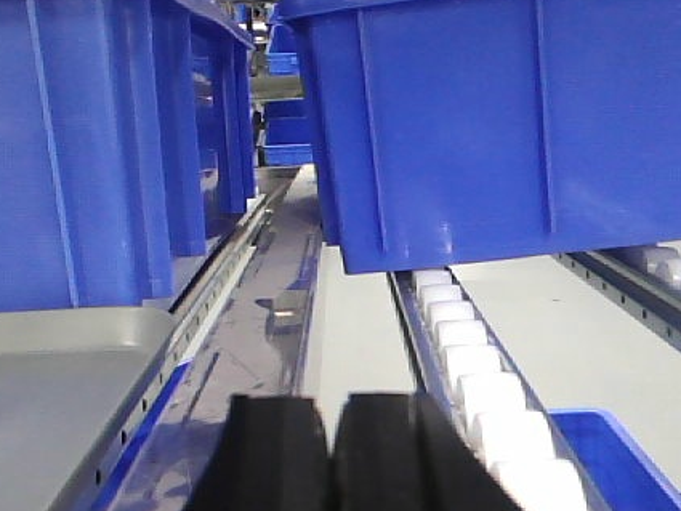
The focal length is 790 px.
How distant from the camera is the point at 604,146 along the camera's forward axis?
475mm

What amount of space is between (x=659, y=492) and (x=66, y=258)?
2.703ft

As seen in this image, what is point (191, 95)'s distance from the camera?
47.2cm

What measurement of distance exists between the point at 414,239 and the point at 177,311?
0.166 meters

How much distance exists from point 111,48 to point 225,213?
13.77 inches

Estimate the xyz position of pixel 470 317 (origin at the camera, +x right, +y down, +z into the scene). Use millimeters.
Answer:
(66, 32, 409)

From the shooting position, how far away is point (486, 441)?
10.85 inches

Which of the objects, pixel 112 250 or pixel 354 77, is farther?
pixel 354 77

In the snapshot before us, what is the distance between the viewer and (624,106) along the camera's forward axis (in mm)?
468

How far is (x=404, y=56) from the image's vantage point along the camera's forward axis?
0.466 metres

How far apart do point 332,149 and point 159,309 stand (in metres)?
0.179

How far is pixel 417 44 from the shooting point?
1.521ft

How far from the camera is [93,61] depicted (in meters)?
0.337

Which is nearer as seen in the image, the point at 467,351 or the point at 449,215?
the point at 467,351

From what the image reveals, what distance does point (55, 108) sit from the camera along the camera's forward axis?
342 mm

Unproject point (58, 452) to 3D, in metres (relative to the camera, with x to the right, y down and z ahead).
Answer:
(-0.091, 0.064, 0.257)

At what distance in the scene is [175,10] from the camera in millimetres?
428

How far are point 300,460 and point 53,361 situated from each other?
27.2 centimetres

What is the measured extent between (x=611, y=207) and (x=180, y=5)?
0.279m

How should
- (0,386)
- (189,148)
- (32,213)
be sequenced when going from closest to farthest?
1. (0,386)
2. (32,213)
3. (189,148)

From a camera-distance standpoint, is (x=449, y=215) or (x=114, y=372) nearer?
(x=114, y=372)

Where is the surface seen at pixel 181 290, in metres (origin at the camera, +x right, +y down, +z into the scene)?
(-0.083, 0.019, 0.413)

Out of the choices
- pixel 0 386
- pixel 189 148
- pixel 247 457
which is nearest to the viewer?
pixel 247 457
